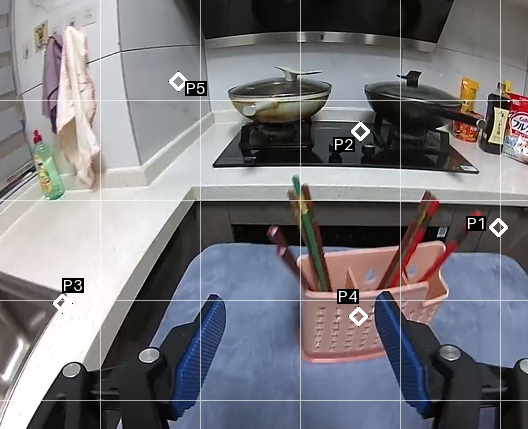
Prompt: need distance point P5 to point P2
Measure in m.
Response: They're about 0.657 meters apart.

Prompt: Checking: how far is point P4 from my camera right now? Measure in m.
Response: Around 0.288 meters.

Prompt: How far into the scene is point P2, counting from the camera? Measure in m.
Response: Estimated at 0.957 meters.

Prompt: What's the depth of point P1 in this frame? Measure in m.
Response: Point P1 sits about 0.635 meters away.

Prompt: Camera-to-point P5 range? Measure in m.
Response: 0.864 meters.

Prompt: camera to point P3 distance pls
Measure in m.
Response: It's 0.388 meters away.

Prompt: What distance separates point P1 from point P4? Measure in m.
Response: I'd say 0.674 meters.

